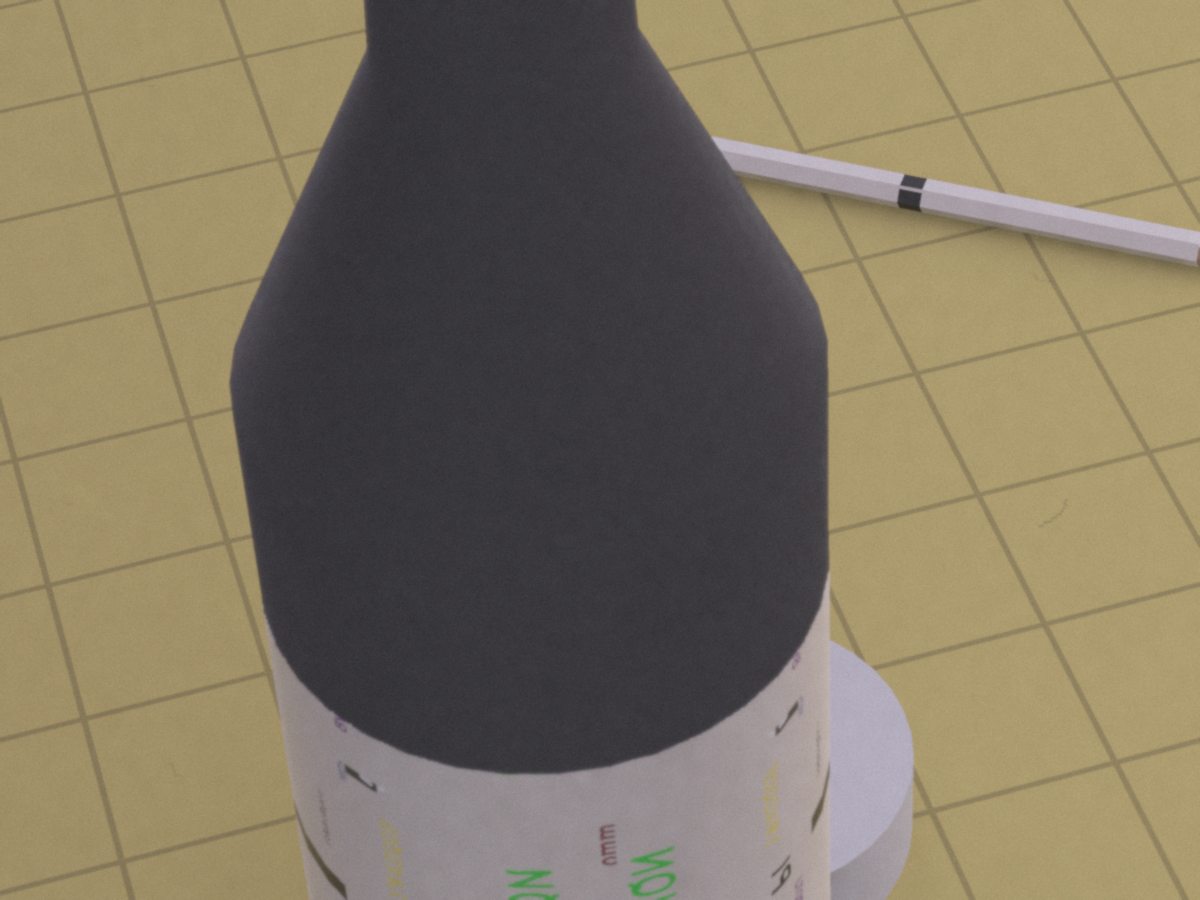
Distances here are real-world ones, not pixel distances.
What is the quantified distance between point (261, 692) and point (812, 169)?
0.167 m

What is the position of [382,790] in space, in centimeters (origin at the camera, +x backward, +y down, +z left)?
(-49.9, 4.4, 2.8)

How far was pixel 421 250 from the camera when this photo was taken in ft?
1.467

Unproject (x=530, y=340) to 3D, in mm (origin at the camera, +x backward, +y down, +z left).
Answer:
(-449, -13, 8)

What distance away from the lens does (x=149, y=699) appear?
697mm

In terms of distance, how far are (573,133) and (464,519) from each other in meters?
0.050

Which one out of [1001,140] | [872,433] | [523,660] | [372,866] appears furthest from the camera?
[1001,140]

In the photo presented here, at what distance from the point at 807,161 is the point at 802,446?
0.312 meters

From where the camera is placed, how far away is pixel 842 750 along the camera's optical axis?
0.657m

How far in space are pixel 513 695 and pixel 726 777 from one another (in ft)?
0.125

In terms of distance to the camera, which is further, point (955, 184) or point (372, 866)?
point (955, 184)

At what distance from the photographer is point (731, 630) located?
0.481 m

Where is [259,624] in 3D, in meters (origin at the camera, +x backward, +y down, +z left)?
(-0.708, 0.032, 0.063)

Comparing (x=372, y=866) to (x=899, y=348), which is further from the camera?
(x=899, y=348)

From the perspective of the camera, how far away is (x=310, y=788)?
0.518m

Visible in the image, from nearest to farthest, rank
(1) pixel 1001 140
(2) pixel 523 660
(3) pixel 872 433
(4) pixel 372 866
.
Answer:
(2) pixel 523 660 → (4) pixel 372 866 → (3) pixel 872 433 → (1) pixel 1001 140

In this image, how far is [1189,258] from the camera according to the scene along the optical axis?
0.760 m

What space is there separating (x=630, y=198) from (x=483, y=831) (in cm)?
9.4

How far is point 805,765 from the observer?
51.8 centimetres

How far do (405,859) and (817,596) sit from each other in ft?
0.212

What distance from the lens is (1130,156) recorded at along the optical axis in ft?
2.583

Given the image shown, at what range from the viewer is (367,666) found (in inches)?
18.95

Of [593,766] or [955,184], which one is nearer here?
[593,766]
